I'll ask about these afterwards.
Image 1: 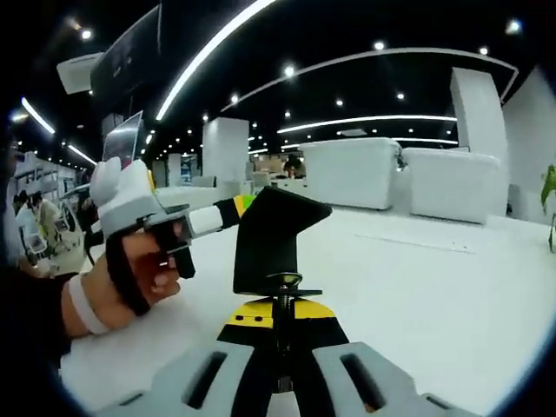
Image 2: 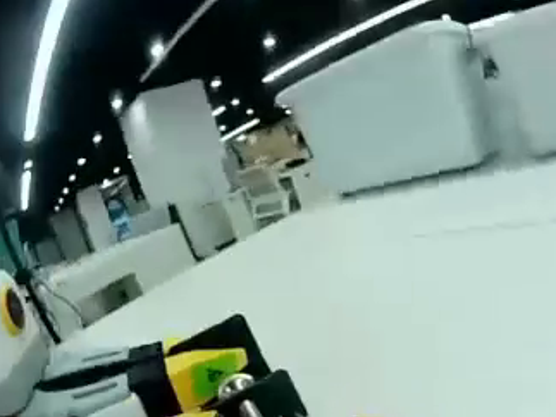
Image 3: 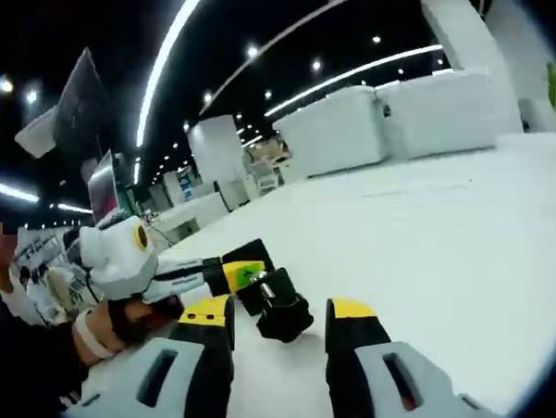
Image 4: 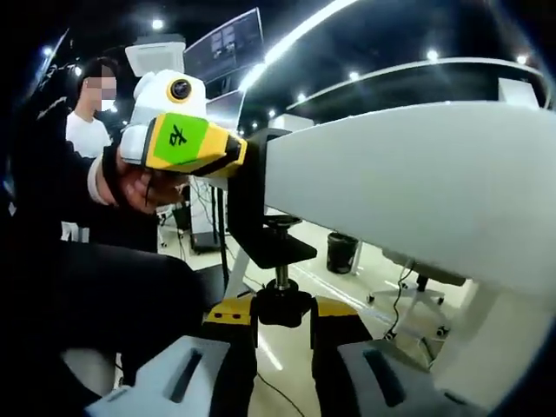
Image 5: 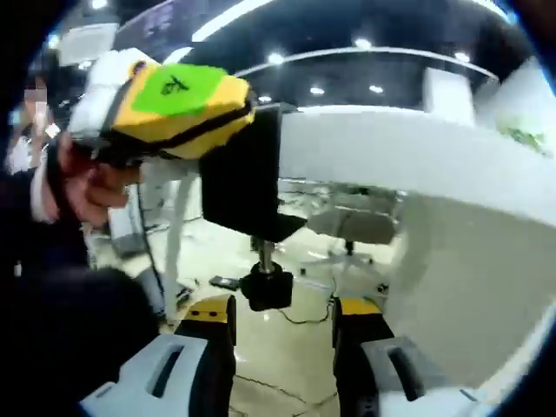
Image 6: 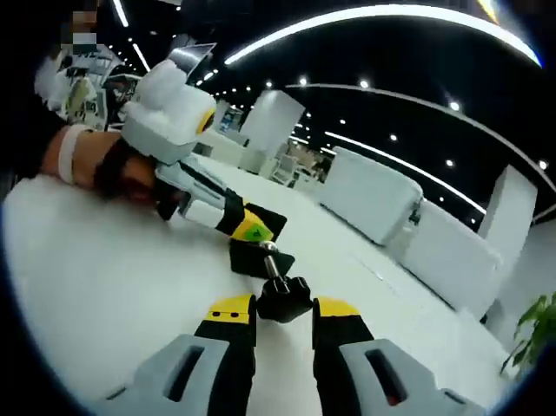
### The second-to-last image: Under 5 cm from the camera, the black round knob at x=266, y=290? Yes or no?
no

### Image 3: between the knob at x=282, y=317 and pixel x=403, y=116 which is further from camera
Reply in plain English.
From the camera's viewpoint, the farther of the knob at x=282, y=317 and pixel x=403, y=116 is pixel x=403, y=116.

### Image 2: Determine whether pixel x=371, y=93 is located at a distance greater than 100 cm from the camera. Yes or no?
no

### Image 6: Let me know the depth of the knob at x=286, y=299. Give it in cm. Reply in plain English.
The camera's distance to the knob at x=286, y=299 comes out to 10.1 cm.

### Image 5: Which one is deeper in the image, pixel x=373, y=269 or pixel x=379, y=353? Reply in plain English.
Between pixel x=379, y=353 and pixel x=373, y=269, the object deeper in the scene is pixel x=373, y=269.

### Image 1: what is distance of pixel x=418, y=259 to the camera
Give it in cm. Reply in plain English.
Along the camera's viewing axis, pixel x=418, y=259 is 25.4 cm out.

